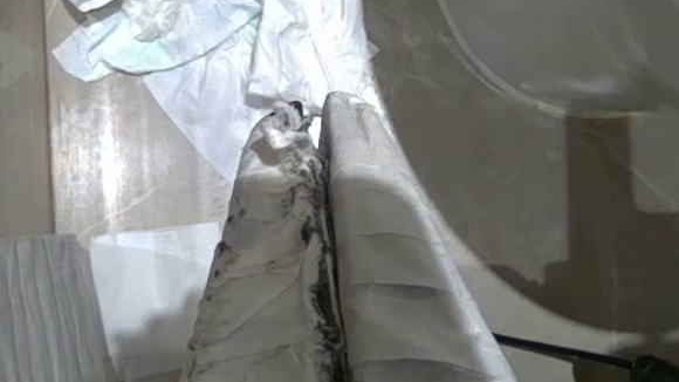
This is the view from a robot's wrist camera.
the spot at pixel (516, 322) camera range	68 cm
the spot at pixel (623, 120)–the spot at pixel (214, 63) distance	36 cm
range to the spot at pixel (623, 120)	70 cm
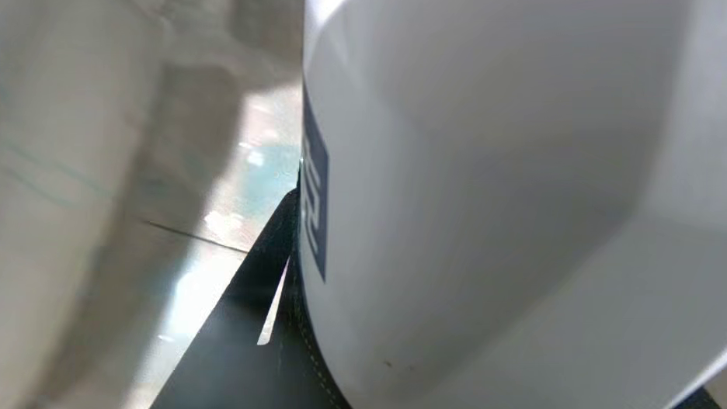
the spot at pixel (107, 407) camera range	48 cm
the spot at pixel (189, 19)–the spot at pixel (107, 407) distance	46 cm
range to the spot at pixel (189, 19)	64 cm
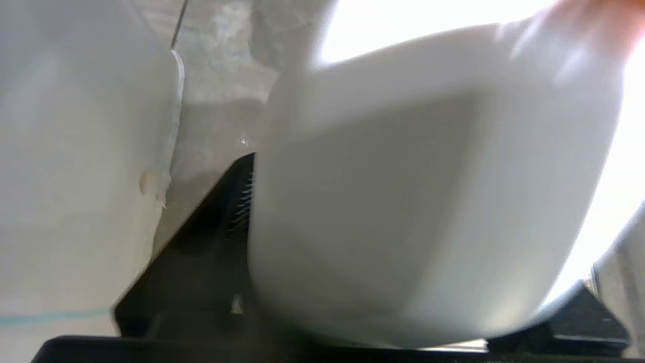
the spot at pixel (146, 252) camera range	24 cm
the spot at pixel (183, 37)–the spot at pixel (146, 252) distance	23 cm
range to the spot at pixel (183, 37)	34 cm
